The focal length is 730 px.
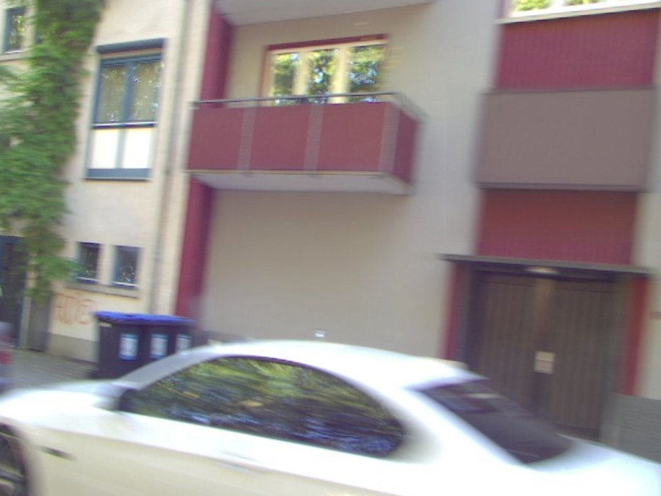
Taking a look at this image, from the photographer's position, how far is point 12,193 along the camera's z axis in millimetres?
12551

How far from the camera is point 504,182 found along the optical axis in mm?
12027

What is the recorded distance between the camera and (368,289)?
37.3 feet

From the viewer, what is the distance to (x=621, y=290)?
9.85m

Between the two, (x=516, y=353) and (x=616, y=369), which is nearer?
(x=616, y=369)

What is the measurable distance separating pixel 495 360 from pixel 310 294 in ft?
10.5

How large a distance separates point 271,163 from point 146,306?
373 centimetres

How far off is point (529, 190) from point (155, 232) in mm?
6715

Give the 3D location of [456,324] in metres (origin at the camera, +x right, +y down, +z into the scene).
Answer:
(1.83, 1.07, 10.61)

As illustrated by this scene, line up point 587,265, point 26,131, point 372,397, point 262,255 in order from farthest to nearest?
point 26,131, point 262,255, point 587,265, point 372,397

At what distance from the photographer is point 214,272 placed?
12804mm

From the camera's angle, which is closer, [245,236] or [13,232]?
[245,236]

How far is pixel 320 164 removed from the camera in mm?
10697

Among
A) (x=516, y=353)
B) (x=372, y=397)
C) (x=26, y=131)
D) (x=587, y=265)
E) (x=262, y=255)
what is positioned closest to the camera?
(x=372, y=397)

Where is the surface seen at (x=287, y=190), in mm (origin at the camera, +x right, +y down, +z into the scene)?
(-726, -903, 12186)

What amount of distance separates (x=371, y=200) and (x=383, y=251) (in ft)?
2.66

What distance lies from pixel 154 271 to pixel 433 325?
505 centimetres

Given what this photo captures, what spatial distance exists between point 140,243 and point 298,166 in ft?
12.7

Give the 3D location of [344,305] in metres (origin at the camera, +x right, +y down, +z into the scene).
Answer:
(0.22, 0.90, 11.65)

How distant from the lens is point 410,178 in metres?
10.9

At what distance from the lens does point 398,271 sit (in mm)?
11160

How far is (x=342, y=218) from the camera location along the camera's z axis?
1186 centimetres

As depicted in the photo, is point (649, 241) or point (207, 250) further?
point (207, 250)
